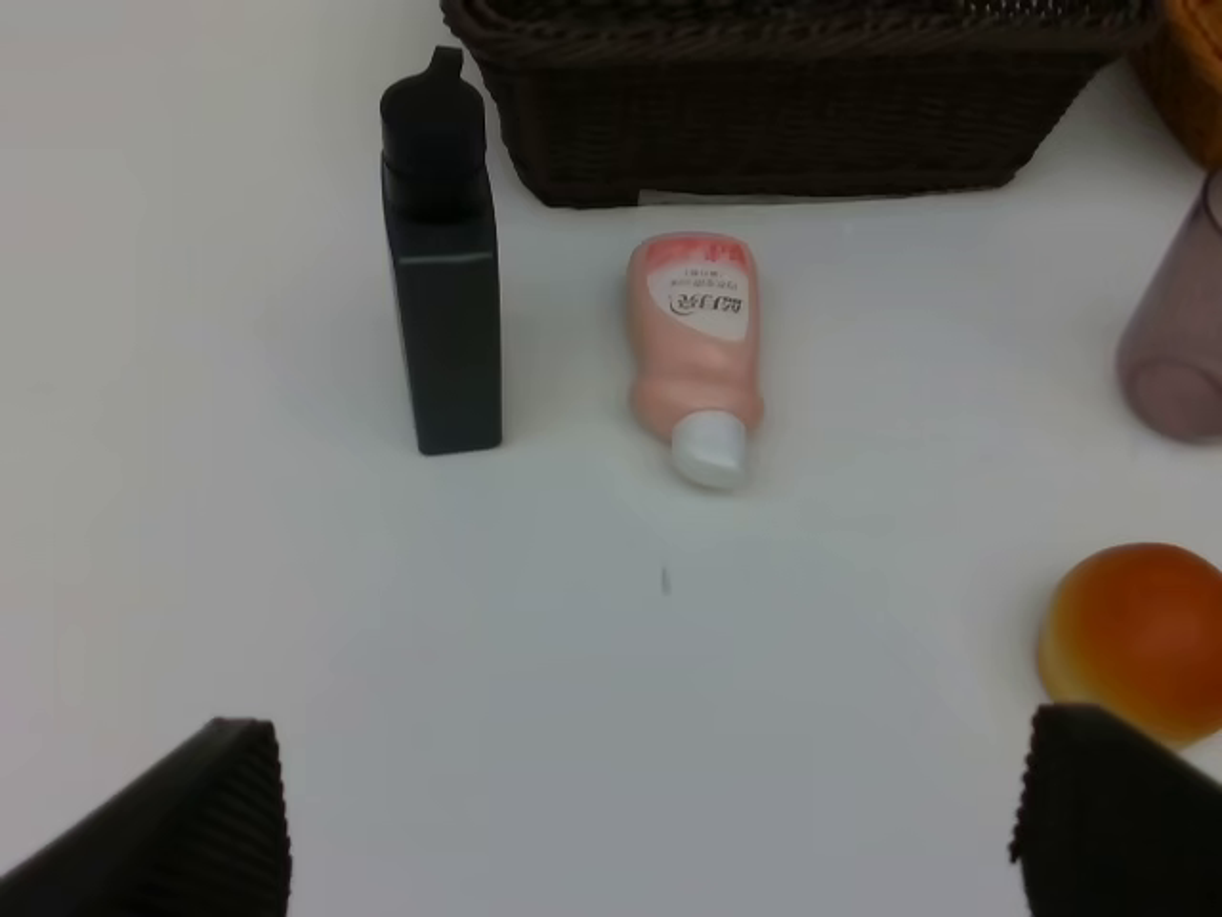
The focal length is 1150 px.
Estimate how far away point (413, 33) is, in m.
0.59
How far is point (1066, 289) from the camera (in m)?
0.52
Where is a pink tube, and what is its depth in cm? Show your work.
Position in the image: (697, 352)
Edge pixels: (636, 363), (758, 359)
Apparent size = sqrt((758 - 636)**2 + (363 - 359)**2) = 122 px
Actual size ~ 4.8 cm
Distance from the camera = focal length * actual size / apparent size = 1150 * 4.8 / 122 = 45.2 cm
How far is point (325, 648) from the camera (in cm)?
39.7
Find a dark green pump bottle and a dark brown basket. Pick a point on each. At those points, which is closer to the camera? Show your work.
Dark green pump bottle: at (443, 287), depth ~ 37.5 cm
Dark brown basket: at (802, 115), depth ~ 49.3 cm
Depths: 37.5 < 49.3
Closer: dark green pump bottle
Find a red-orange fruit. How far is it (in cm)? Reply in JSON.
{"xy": [1137, 640], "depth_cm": 36.2}
